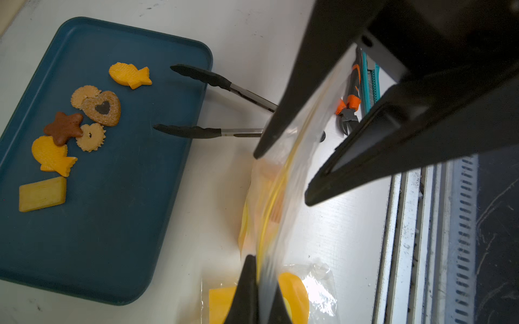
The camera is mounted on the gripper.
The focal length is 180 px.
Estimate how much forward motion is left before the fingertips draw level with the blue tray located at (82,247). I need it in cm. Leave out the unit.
10.5
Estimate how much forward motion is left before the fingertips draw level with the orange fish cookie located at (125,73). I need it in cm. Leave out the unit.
24.6
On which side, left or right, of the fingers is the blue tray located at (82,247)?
left
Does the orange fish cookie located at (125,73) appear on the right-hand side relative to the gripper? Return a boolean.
False
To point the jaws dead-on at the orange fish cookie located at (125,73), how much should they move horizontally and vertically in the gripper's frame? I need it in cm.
left 20.7, then up 7.5
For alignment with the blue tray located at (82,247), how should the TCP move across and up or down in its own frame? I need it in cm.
left 23.8, then down 12.0
